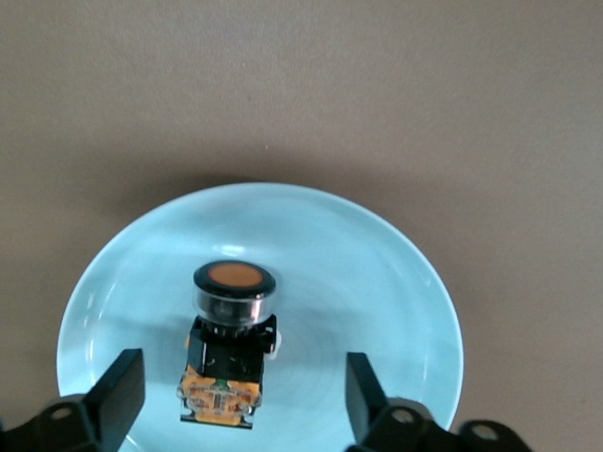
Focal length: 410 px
the blue plate @ (359,290) in-plane gripper correction ... Right by 0.051 m / up by 0.023 m.
the blue plate @ (359,290) distance along gripper axis ... 0.030 m.
